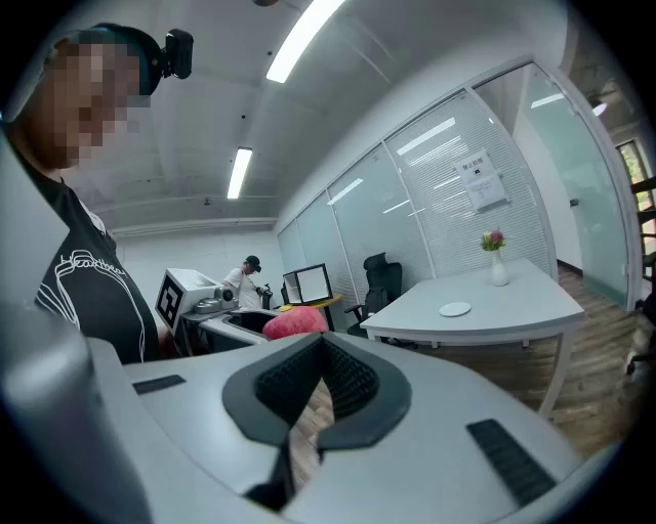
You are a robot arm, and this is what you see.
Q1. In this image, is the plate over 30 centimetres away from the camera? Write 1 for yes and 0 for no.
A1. 1

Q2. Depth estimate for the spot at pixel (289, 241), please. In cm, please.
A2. Around 363 centimetres

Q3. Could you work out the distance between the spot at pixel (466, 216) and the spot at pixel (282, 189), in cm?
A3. Around 367 centimetres

